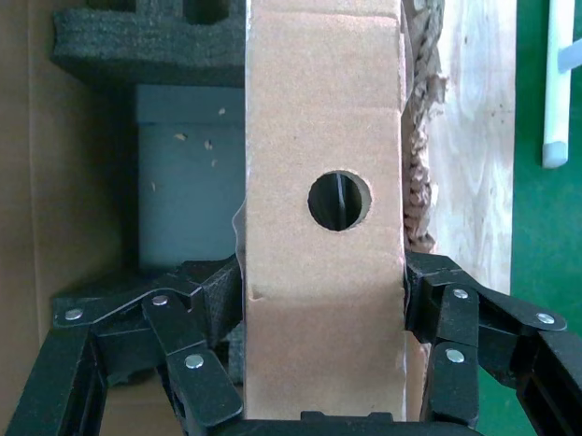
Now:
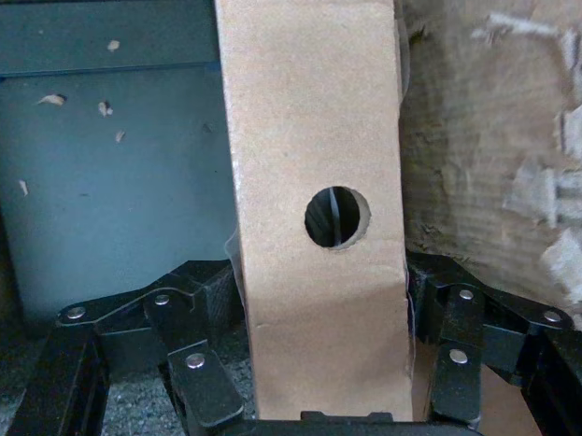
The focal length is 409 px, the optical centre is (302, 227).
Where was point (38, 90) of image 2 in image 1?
[172, 131]
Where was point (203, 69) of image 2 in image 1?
hidden
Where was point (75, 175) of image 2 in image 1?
[184, 182]
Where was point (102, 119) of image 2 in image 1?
[205, 150]
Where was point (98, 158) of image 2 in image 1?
[200, 173]
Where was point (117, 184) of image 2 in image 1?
[208, 190]
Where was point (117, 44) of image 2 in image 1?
[224, 110]
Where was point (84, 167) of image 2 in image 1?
[191, 178]
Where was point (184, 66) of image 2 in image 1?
hidden
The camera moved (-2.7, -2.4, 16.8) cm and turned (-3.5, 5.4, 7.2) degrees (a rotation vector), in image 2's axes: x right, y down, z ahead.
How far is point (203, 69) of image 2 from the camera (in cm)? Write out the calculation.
In image 1: hidden, so can't triangulate
Depth by eye ≈ 28.3 cm
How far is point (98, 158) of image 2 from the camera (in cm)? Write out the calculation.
In image 1: (200, 173)
Lens distortion: small
With the camera's turn undone = (200, 173) rotated by (3.5, -5.4, -7.2) degrees = (149, 162)
Parallax in x = 149 - 98 = 51 px
Pixels from centre = 149 - 302 = -153 px
Depth = (focal length * move right - pixels from centre * move ahead) / parallax = (409 * (-2.7) - (-153) * 16.8) / 51 = (-1104.3 - (-2570.4)) / 51 = 1466.1 / 51 = 28.7 cm
